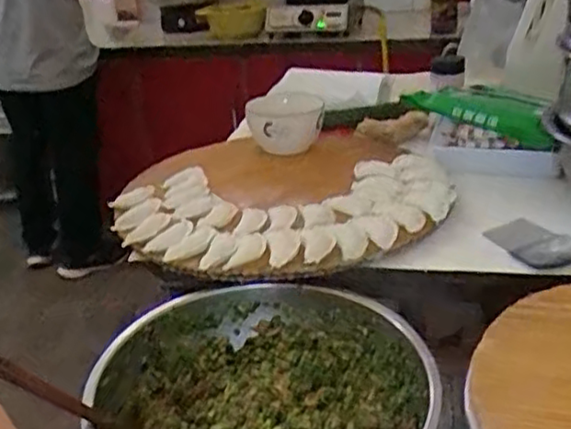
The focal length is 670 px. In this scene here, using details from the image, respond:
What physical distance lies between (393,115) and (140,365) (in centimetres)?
63.1

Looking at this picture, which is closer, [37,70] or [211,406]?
[211,406]

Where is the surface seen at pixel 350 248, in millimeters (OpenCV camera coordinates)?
(72, 37, 739)

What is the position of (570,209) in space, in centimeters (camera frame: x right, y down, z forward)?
(34.0, -0.6, 80.5)

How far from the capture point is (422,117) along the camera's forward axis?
1082mm

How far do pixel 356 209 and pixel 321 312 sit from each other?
0.471 feet

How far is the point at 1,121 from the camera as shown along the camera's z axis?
8.052 ft

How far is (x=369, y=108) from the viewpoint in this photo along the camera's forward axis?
1.159m

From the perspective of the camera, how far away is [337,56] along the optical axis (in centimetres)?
191.9

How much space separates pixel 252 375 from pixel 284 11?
1610mm

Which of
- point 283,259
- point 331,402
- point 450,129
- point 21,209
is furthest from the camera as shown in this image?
point 21,209

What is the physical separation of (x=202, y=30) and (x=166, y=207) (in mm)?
1549

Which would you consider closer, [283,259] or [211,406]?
[211,406]

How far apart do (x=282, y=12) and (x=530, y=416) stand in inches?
69.11

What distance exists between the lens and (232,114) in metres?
2.249

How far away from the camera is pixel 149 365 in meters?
0.689

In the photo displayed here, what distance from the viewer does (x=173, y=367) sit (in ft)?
2.313

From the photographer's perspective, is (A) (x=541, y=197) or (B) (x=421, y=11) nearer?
(A) (x=541, y=197)

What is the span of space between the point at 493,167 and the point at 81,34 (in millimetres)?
1401

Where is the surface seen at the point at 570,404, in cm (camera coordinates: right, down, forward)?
(20.7, 13.8, 49.2)

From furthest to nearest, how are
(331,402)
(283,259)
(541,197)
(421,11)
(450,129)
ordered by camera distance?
(421,11) > (450,129) > (541,197) > (283,259) > (331,402)

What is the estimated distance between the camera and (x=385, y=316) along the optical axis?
2.247 feet

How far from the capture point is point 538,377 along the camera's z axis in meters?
0.517
